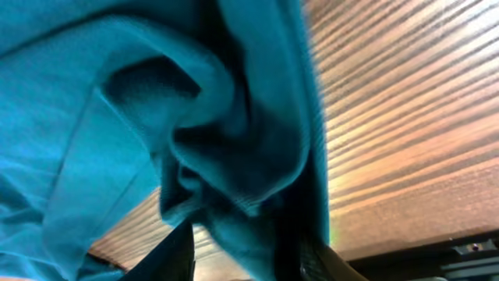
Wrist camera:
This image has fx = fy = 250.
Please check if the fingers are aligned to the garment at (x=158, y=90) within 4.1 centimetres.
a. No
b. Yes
a. No
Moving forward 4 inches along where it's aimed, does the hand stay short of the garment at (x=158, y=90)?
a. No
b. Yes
a. No
